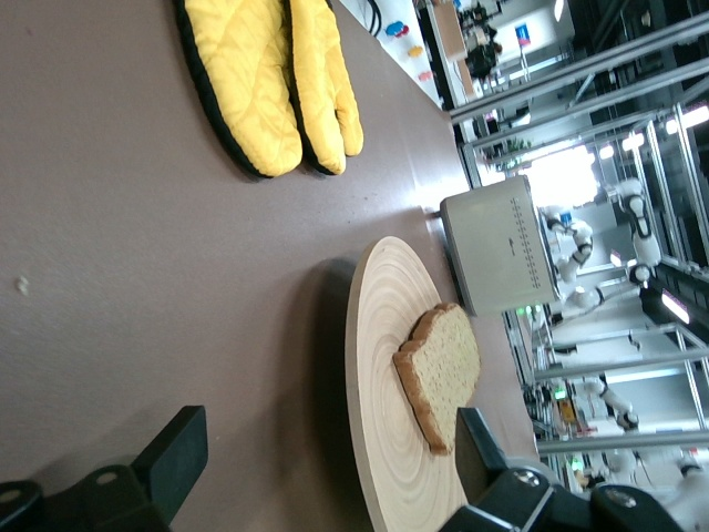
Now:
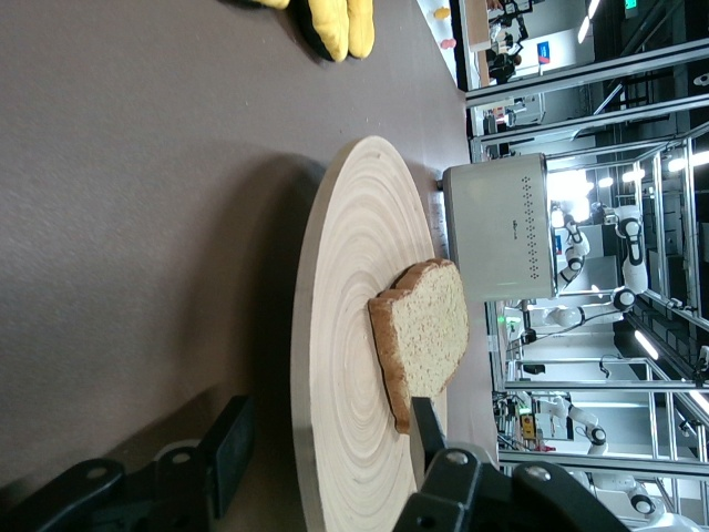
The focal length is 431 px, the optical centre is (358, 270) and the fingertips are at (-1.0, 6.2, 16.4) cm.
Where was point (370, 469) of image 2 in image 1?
[415, 489]
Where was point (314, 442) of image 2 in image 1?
[374, 486]
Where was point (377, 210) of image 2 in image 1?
[389, 284]
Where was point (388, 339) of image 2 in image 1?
[413, 384]
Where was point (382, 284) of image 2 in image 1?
[402, 337]
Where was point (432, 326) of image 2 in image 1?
[447, 362]
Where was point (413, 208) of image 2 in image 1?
[417, 270]
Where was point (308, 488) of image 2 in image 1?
[376, 518]
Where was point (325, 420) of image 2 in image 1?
[377, 464]
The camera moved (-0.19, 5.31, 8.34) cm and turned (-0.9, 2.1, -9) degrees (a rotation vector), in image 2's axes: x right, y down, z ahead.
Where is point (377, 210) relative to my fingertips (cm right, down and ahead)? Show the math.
Same point in image 1: (389, 284)
Lens distortion: small
With the camera's turn undone = (389, 284) rotated by (0.9, -2.1, 9) degrees = (371, 281)
Shift in y = 281 - 210 = 71 px
Pixels from centre = 281 - 270 = 11 px
Depth = (focal length × move down - pixels from centre × move ahead) / shift = (431 × 5.31 - 11 × 8.34) / 71 = (2288.61 - 91.74) / 71 = 2196.87 / 71 = 30.9 cm
Right of the camera = (x - centre x) × depth / focal length = (377 - 358) × 30.9 / 431 = 1.4 cm
Down from the camera = (y - centre y) × depth / focal length = (210 - 270) × 30.9 / 431 = -4.3 cm
Offset = (right, down, depth) - fingertips = (1.4, -4.3, 30.9) - (-1.0, 6.2, 16.4) = (2.4, -10.5, 14.5) cm
Between the fingers? no
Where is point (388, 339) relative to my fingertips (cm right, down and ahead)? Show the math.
Same point in image 1: (413, 384)
Lens distortion: small
With the camera's turn undone = (413, 384) rotated by (0.9, -2.1, 9) degrees = (379, 382)
Shift in y = 382 - 339 = 43 px
Pixels from centre = 382 - 270 = 112 px
Depth = (focal length × move down - pixels from centre × move ahead) / shift = (431 × 5.31 - 112 × 8.34) / 43 = (2288.61 - 934.08) / 43 = 1354.53 / 43 = 31.5 cm
Right of the camera = (x - centre x) × depth / focal length = (388 - 358) × 31.5 / 431 = 2.2 cm
Down from the camera = (y - centre y) × depth / focal length = (339 - 270) × 31.5 / 431 = 5.0 cm
Offset = (right, down, depth) - fingertips = (2.2, 5.0, 31.5) - (-1.0, 6.2, 16.4) = (3.2, -1.2, 15.1) cm
Between the fingers? no
